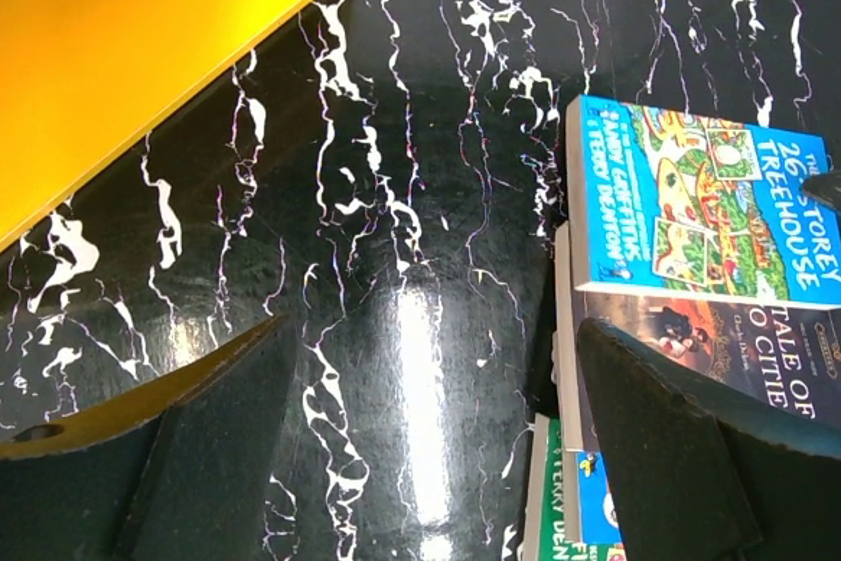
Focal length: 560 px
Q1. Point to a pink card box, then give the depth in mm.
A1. I'd need a view that shows the pink card box, and this one doesn't.

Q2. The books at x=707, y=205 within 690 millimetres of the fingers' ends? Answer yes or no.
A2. yes

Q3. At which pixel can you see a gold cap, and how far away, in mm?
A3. This photo doesn't show any gold cap.

